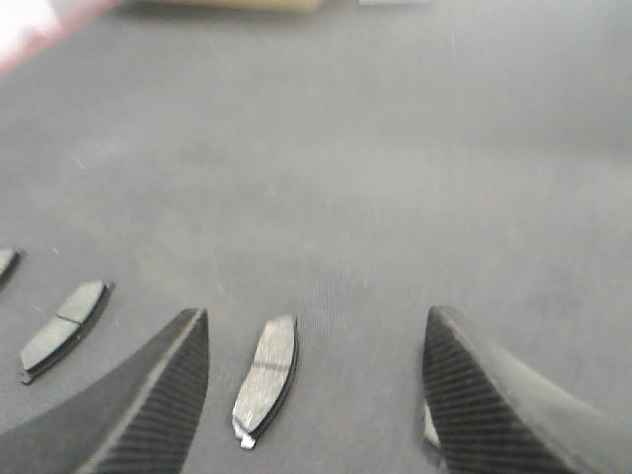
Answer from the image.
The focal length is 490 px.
Seen from the camera, which is farther off, point (x=148, y=374) or point (x=53, y=94)?
[1] point (x=148, y=374) [2] point (x=53, y=94)
=> [2] point (x=53, y=94)
Looking at this photo, what's the depth of point (x=278, y=399)?
[1] 12.4cm [2] 7.1cm [3] 21.9cm [4] 38.5cm
=> [4] 38.5cm
please estimate depth for point (x=464, y=260)
[1] 26.2cm [2] 157.9cm [3] 47.7cm [4] 86.8cm
=> [3] 47.7cm
I'm wondering how far point (x=609, y=353) is from point (x=358, y=315).
[1] 10.2cm [2] 20.3cm
=> [2] 20.3cm
How far is point (x=358, y=315) from where the picture was taken?
[1] 23.5cm [2] 83.0cm [3] 12.5cm [4] 44.2cm
=> [4] 44.2cm
